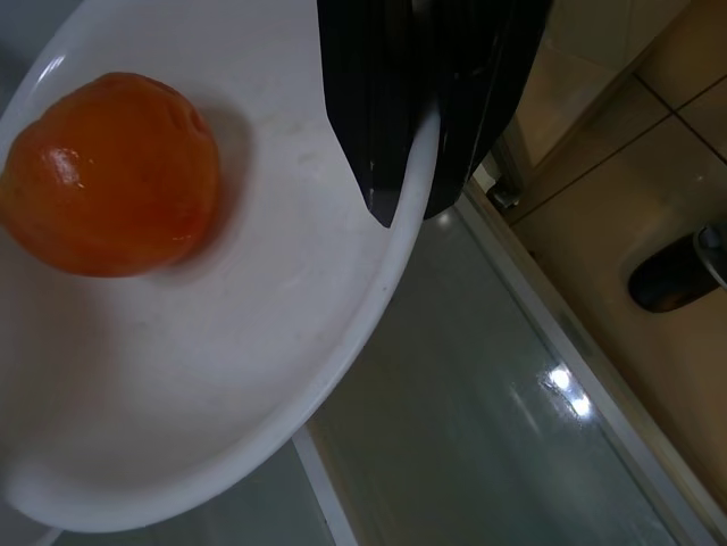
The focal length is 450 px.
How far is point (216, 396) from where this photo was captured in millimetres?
128

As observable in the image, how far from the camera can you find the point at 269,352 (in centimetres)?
12.5

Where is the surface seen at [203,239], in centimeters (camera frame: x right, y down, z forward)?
(-5.2, -1.4, 14.7)

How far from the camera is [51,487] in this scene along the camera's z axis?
0.120m

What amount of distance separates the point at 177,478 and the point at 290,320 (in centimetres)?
4.7

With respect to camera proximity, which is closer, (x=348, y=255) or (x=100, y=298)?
(x=348, y=255)

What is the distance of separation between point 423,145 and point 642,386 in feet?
2.215

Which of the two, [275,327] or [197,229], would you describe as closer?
[275,327]

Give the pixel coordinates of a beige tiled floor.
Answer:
(637, 205)

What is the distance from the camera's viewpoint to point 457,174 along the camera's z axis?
8.1 centimetres

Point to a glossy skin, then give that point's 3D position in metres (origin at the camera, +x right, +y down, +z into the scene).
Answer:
(108,178), at (-0.077, -0.031, 0.135)

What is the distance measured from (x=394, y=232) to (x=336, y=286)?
0.147ft

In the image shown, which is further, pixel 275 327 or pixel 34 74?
pixel 34 74

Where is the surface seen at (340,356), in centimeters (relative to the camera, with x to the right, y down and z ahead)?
(-0.4, 1.4, 8.3)

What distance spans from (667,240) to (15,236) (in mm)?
725

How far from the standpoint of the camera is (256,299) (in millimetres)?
135

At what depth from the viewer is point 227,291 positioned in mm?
142

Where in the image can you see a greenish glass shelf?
(477, 421)

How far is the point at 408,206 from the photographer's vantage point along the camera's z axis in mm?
74

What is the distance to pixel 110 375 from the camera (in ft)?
0.486

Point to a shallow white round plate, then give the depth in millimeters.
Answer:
(261,374), 124 millimeters
